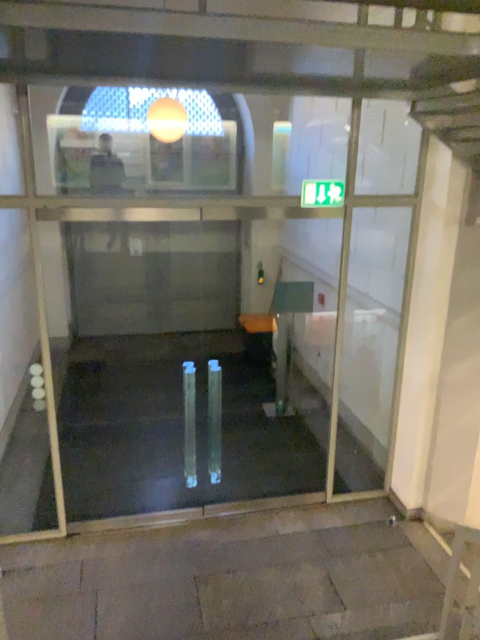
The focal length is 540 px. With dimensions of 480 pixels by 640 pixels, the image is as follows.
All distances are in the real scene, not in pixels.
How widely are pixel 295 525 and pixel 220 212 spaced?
2928 millimetres

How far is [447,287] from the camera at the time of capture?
448cm

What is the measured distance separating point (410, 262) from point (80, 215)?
9.24 ft

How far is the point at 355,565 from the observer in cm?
452

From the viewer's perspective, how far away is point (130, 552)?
4.62 m

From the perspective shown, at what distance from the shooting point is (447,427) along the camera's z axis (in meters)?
4.80

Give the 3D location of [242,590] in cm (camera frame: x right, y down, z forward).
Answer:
(3, 220, 425)

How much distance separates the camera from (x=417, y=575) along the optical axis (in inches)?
174

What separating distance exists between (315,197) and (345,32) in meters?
2.12

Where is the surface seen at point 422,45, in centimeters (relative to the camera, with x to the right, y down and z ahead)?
(83, -121, 243)

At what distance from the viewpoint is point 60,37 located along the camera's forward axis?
2.32m

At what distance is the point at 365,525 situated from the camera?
498cm

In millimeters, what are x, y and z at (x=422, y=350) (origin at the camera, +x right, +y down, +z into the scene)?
(1604, 324, 4684)

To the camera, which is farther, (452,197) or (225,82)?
(452,197)

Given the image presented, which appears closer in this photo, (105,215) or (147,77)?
(147,77)

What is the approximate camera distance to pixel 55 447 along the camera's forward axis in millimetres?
4594

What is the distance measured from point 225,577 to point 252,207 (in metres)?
3.07

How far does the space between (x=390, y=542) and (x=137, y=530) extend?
227 centimetres

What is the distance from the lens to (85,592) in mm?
4191

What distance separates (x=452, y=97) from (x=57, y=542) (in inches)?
183
